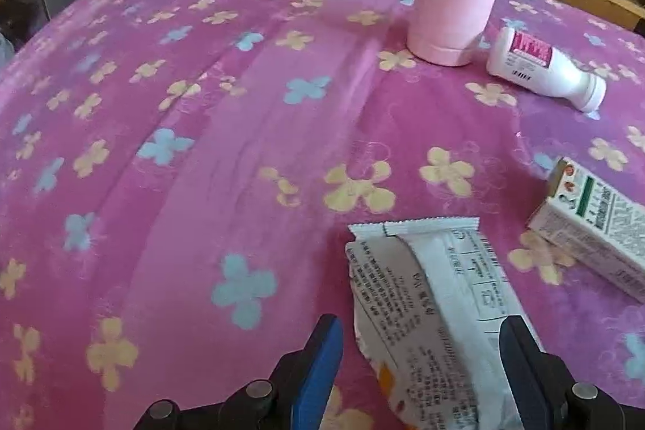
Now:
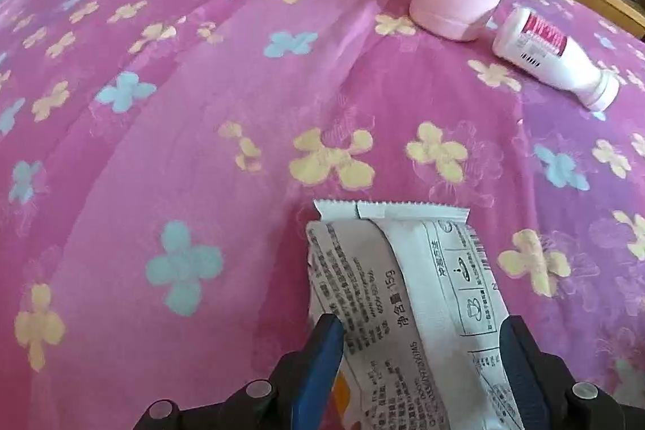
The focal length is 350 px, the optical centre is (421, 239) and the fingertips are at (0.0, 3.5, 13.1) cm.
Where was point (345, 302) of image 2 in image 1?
[383, 303]
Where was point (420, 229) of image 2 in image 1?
[437, 239]
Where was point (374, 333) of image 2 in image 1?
[408, 325]
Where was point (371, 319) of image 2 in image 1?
[405, 314]
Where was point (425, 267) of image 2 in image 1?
[444, 269]
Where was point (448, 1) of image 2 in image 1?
[440, 32]
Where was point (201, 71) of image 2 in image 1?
[231, 123]
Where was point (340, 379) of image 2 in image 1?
[383, 367]
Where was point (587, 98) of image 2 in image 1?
[579, 101]
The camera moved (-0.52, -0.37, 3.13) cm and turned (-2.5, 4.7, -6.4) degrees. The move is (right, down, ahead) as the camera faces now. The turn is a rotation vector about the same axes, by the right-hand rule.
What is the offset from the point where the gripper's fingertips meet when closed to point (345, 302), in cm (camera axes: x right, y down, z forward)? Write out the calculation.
Match in image 1: (383, 303)
Lens distortion: small
With the camera's turn undone = (383, 303) rotated by (2.5, -4.7, 6.4) degrees = (348, 282)
Disparity in y = 282 − 302 = -20 px
Pixels from centre = 282 − 239 = 43 px
Depth = (focal length × move down − pixels from centre × move ahead) ÷ disparity = (350 × (-0.37) − 43 × 3.13) ÷ (-20) = (-129.5 − 134.59) ÷ (-20) = -264.09 ÷ (-20) = 13.2 cm
Right of the camera = (x − centre x) × depth ÷ focal length = (345 − 421) × 13.2 ÷ 350 = -2.9 cm
Down from the camera = (y − centre y) × depth ÷ focal length = (302 − 239) × 13.2 ÷ 350 = 2.4 cm
Offset = (right, down, depth) − fingertips = (-2.9, 2.4, 13.2) − (0.0, 3.5, 13.1) = (-2.9, -1.1, 0.1) cm
Would the fingertips close on that exact spot? maybe
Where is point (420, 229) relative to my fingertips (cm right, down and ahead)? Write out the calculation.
Match in image 1: (437, 239)
Lens distortion: small
With the camera's turn undone = (437, 239) rotated by (2.5, -4.7, 6.4) degrees = (409, 224)
Disparity in x = 409 − 420 = -11 px
Pixels from centre = 409 − 421 = -12 px
Depth = (focal length × move right − pixels from centre × move ahead) ÷ disparity = (350 × (-0.52) − (-12) × 3.13) ÷ (-11) = (-182 − (-37.56)) ÷ (-11) = -144.44 ÷ (-11) = 13.1 cm
Right of the camera = (x − centre x) × depth ÷ focal length = (420 − 421) × 13.1 ÷ 350 = 0.0 cm
Down from the camera = (y − centre y) × depth ÷ focal length = (229 − 239) × 13.1 ÷ 350 = -0.4 cm
Offset = (right, down, depth) − fingertips = (0.0, -0.4, 13.1) − (0.0, 3.5, 13.1) = (0.0, -3.9, 0.0) cm
Would the fingertips close on that exact spot? no
